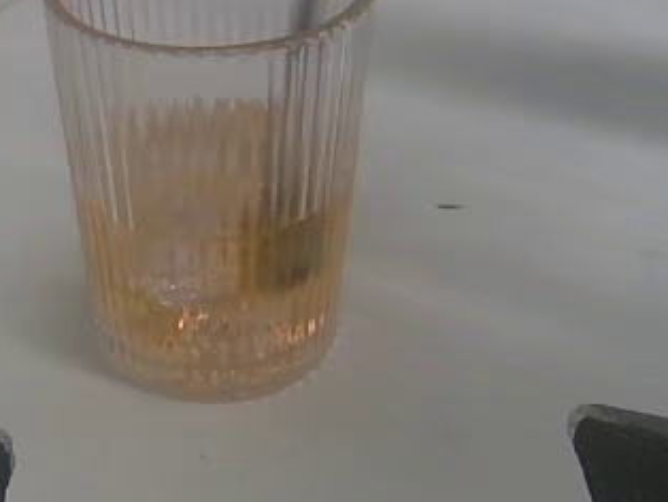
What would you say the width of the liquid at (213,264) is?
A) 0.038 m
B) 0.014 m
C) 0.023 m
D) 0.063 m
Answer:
D)
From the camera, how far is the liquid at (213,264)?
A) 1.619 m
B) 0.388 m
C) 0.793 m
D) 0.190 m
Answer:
D)
